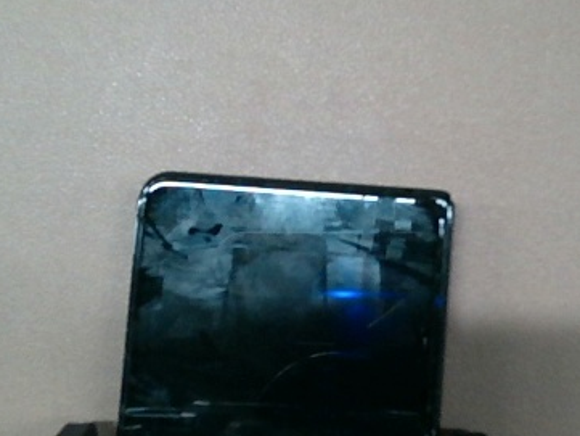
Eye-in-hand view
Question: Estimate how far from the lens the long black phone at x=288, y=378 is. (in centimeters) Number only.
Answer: 13.8

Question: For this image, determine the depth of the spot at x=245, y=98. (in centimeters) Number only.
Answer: 15.4

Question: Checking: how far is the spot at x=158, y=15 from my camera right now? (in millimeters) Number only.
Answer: 157

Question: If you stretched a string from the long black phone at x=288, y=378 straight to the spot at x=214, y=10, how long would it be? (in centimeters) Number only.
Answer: 9.1

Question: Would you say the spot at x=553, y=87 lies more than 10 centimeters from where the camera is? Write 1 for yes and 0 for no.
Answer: 1

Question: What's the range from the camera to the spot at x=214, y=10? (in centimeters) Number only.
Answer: 15.6

